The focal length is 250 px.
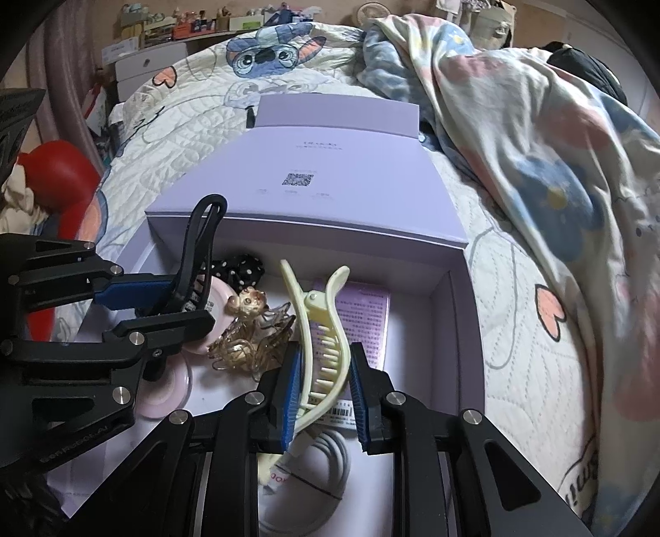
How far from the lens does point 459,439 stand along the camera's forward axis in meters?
0.06

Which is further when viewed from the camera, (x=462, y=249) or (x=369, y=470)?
(x=462, y=249)

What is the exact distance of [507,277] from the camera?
18.9 centimetres

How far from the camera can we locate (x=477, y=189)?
0.880 feet

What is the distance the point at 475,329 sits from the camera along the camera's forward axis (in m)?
0.11

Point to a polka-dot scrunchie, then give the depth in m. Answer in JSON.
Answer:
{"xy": [243, 269], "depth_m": 0.159}

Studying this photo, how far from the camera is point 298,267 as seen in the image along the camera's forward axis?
0.560 ft

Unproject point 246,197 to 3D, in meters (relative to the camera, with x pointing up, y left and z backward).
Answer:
(0.055, 0.052, -0.154)

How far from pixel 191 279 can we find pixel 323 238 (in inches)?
3.07

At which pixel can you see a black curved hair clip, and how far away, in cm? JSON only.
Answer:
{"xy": [198, 248], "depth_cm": 12.9}

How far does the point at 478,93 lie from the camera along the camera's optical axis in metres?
0.25

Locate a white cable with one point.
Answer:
[322, 475]

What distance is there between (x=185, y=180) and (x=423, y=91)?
427mm

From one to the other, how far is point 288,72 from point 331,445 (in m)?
0.66

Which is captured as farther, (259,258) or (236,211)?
(259,258)

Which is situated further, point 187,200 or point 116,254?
point 116,254

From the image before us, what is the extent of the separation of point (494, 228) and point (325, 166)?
0.19 metres

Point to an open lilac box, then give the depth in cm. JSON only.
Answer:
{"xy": [466, 322], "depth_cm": 11.8}

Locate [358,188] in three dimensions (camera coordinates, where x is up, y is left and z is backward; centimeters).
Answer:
(6.4, -2.2, -16.3)

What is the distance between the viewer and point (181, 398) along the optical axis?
0.13 metres

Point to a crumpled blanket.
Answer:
[536,145]

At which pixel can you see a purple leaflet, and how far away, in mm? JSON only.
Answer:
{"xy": [367, 322], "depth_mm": 150}

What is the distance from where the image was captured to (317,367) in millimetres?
112
